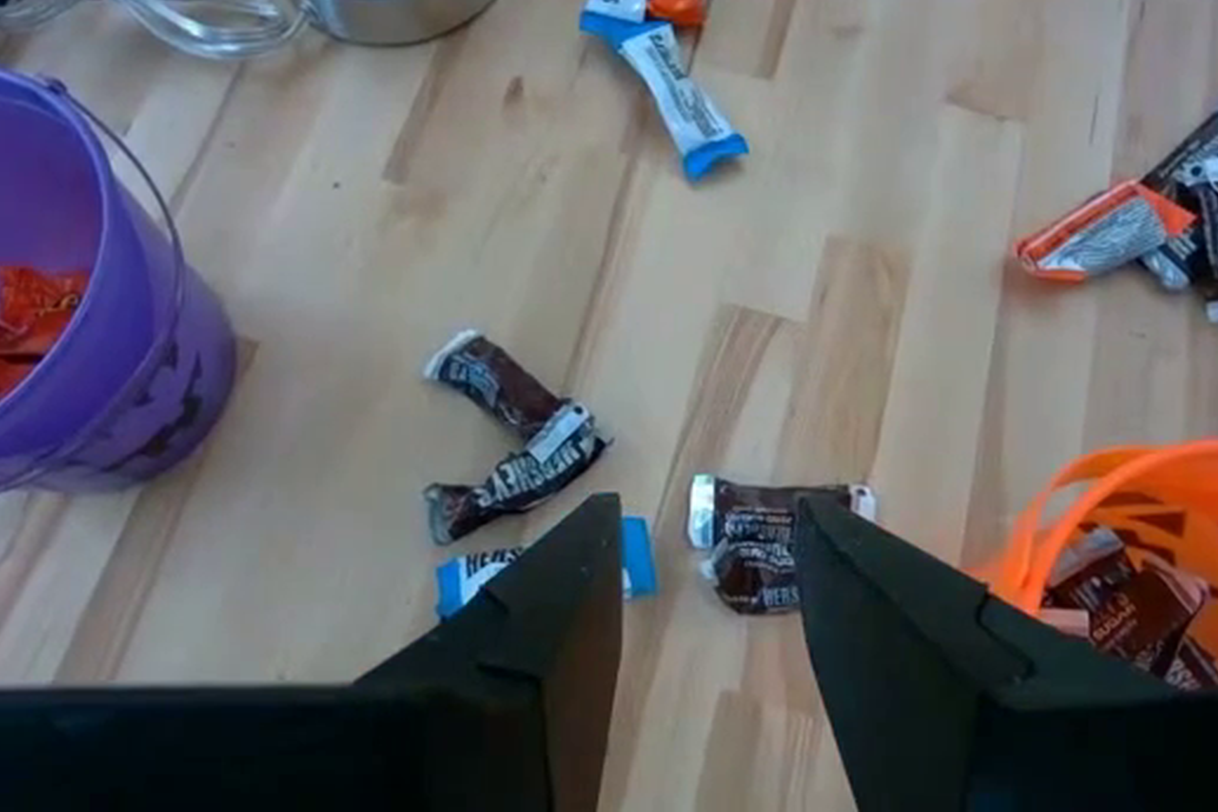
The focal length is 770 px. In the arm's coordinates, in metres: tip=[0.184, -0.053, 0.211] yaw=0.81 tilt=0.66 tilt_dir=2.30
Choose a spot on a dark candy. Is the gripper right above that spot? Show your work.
Dark candy: pixel (759, 542)
Going straight down, the gripper lands at: (638, 603)
Gap right in the image ≈ 0.049 m
Gap up in the image ≈ 0.024 m
Image right, in the arm's axes = (cos(yaw), sin(yaw)) = (cos(0.81), sin(0.81)) = (0.689, 0.724)
Image up, in the arm's axes = (-sin(yaw), cos(yaw)) = (-0.724, 0.689)
Move = gap right × image right + gap up × image up = 0.049 × (0.689, 0.724) + 0.024 × (-0.724, 0.689) = (0.016, 0.052) m
New position = tip + move = (0.184, -0.053) + (0.016, 0.052) = (0.200, -0.001) m
Distance to move = √(0.016² + 0.052²) = 0.054 m
Lined up (within 0.02 m)? 0.054 ≥ 0.02, so no
